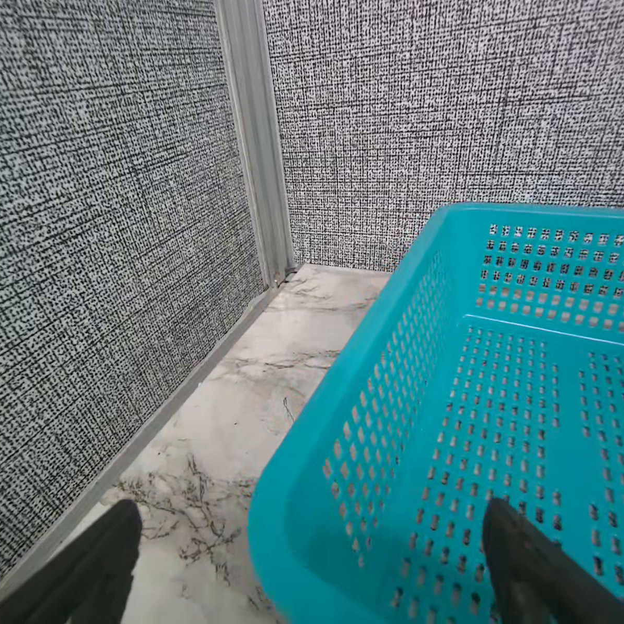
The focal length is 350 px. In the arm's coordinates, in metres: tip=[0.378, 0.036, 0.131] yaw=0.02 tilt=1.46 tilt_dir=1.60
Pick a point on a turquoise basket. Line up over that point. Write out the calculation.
Turquoise basket: pixel (560, 369)
Where the gripper would land: (310, 561)
Gap right in the picture ≈ 0.204 m
Gap up in the picture ≈ 0.168 m
Picture right, in the arm's axes = (cos(yaw), sin(yaw)) = (cos(0.02), sin(0.02)) = (1.000, 0.020)
Picture up, in the arm's axes = (-sin(yaw), cos(yaw)) = (-0.020, 1.000)
Move = gap right · picture right + gap up · picture up = 0.204 · (1.000, 0.020) + 0.168 · (-0.020, 1.000) = (0.201, 0.172) m
Goal = tip + move = (0.378, 0.036) + (0.201, 0.172) = (0.579, 0.208) m
Distance to move = √(0.201² + 0.172²) = 0.265 m
Lined up already (within 0.02 m)? 0.265 ≥ 0.02, so no
